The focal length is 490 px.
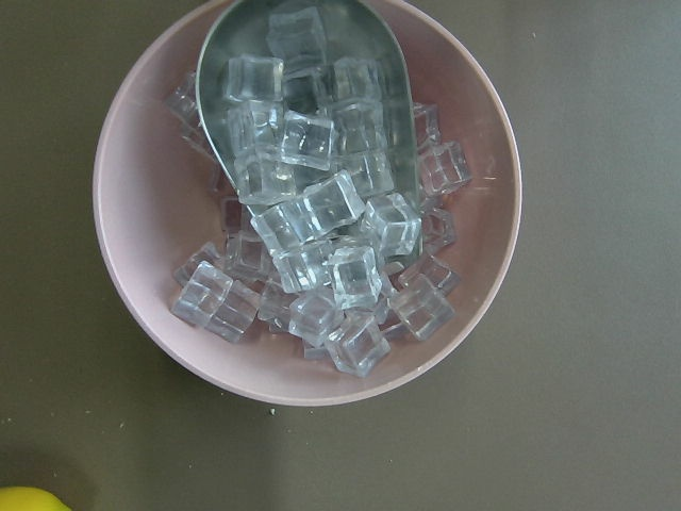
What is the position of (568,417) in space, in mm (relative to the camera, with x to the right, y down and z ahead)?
(152, 110, 328)

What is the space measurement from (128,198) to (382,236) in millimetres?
129

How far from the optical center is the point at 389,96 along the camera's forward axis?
0.781 ft

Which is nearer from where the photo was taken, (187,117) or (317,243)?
(317,243)

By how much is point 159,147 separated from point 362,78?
11.5cm

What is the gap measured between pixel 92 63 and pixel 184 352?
21.6 cm

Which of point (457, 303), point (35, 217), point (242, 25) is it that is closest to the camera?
point (242, 25)

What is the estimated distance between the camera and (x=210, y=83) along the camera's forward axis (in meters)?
0.23

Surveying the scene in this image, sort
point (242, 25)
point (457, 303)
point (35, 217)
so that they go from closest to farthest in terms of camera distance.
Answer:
point (242, 25) < point (457, 303) < point (35, 217)

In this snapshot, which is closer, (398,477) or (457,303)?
(457,303)

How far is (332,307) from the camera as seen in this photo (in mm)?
247

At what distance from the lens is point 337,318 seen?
251 mm

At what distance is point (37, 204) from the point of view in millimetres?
324

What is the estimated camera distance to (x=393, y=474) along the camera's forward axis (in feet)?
1.07

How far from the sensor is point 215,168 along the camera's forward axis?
30.1 centimetres

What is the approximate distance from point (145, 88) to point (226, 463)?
0.23m

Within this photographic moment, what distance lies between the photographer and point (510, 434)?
32.8 centimetres

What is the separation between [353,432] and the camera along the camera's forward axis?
326 mm

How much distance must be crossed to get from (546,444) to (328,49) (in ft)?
0.93

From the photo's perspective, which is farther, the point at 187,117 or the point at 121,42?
the point at 121,42

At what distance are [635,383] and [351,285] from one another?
0.23 metres

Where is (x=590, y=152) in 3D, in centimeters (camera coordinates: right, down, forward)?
(16.7, -6.8, 33.1)

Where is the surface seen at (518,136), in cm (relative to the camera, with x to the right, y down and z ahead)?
(11.9, -7.9, 33.0)
